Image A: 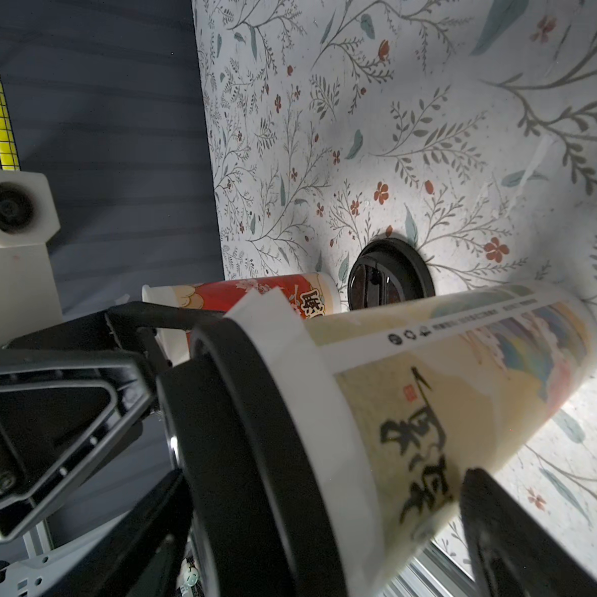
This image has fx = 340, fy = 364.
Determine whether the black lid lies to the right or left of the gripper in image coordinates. Right
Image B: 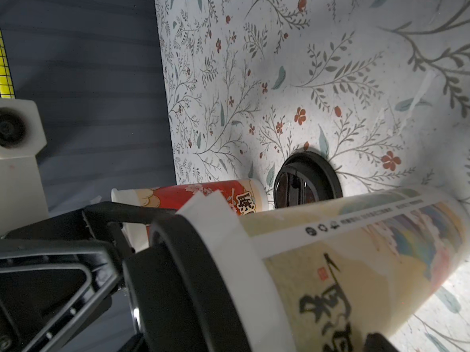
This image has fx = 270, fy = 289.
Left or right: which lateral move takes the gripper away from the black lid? Left
